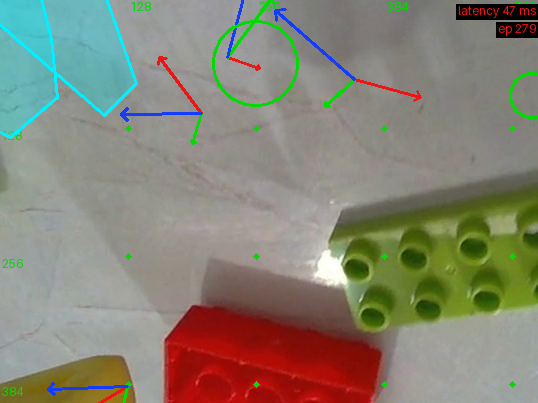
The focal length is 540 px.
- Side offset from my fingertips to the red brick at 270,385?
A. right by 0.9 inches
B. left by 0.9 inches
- B. left by 0.9 inches
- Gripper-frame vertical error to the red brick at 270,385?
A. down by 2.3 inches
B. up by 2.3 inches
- A. down by 2.3 inches
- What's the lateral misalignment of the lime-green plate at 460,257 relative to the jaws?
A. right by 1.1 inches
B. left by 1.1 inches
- A. right by 1.1 inches
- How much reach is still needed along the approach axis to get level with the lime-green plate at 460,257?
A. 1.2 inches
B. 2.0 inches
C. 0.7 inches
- B. 2.0 inches
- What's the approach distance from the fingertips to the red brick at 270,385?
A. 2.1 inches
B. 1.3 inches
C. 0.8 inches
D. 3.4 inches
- A. 2.1 inches
